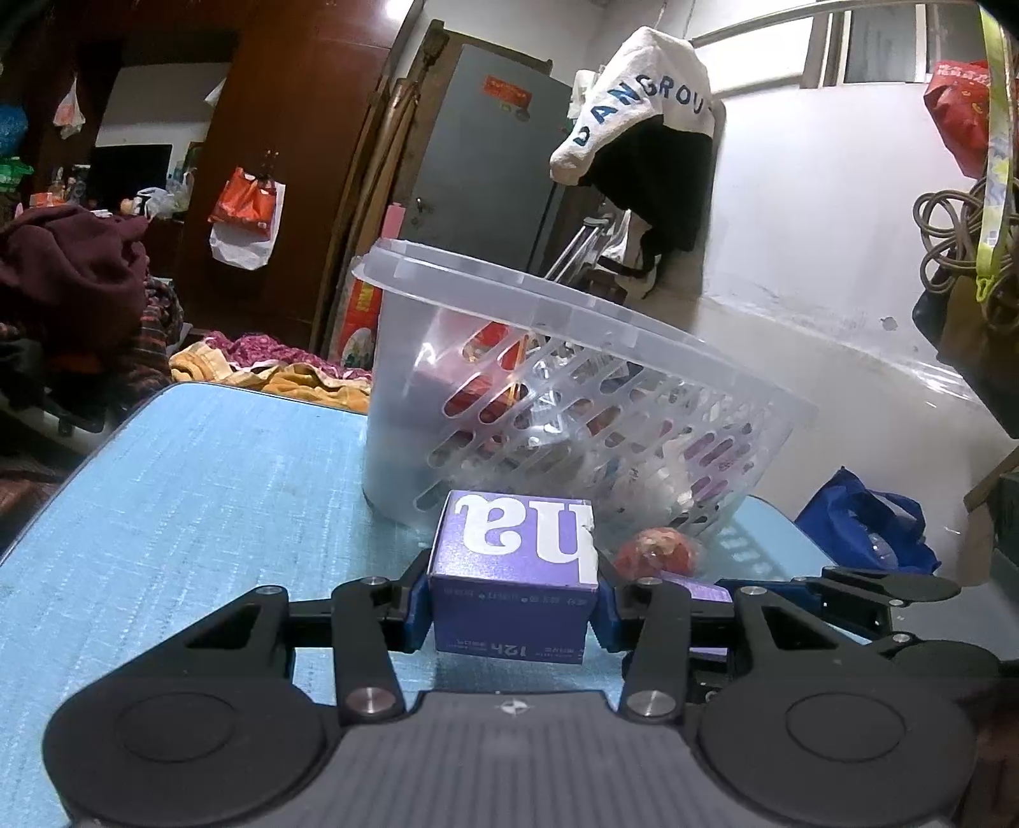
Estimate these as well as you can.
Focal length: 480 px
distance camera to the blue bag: 61 centimetres
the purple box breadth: 4 centimetres
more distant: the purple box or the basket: The basket
